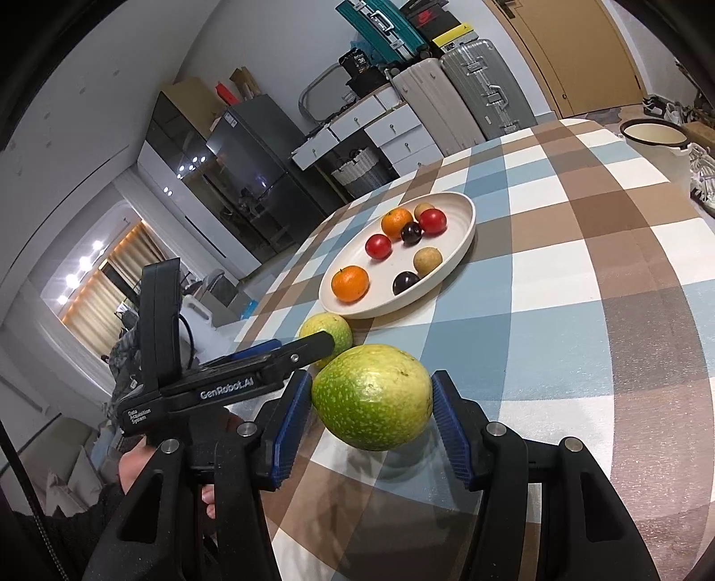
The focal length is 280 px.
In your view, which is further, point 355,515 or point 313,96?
point 313,96

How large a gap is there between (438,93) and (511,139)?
1.235 m

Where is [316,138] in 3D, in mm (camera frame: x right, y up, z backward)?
(-379, 1201, -1624)

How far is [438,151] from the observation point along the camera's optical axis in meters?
1.499

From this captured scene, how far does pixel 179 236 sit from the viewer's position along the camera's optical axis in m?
2.886

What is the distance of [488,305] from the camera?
18.8 cm

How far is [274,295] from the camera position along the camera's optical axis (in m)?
0.528

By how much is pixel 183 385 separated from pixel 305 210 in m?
2.277

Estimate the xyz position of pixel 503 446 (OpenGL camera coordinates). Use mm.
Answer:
(38, -39, -65)

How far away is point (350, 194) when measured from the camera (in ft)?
6.847

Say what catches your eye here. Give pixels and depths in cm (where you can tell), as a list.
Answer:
- speckled green fruit (371, 398): 9.8 cm
- white bucket (655, 148)

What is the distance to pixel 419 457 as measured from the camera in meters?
0.143

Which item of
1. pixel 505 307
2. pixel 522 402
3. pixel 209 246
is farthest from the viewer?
pixel 209 246

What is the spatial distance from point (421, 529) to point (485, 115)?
175.1 cm

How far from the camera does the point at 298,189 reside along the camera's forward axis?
2017 mm

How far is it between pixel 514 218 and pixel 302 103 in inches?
94.38

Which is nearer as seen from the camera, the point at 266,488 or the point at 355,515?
the point at 266,488

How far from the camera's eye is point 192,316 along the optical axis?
3.384ft
